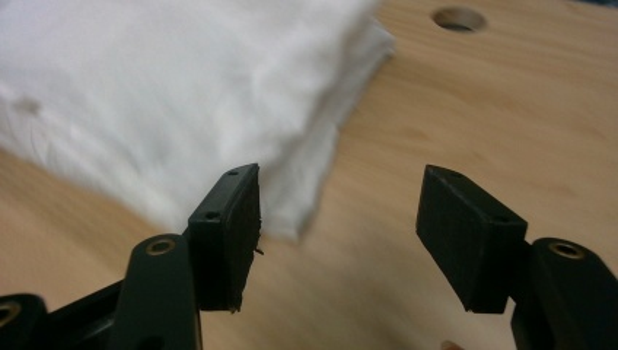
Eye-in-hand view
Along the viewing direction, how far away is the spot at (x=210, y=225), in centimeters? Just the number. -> 6.8
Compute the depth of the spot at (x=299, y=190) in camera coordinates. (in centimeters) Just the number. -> 18.1
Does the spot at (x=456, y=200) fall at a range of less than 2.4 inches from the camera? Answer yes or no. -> no
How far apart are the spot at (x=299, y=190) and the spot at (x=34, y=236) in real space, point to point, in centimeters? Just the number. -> 15.1
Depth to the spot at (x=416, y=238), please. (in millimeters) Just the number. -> 166
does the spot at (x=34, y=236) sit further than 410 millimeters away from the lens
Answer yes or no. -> no
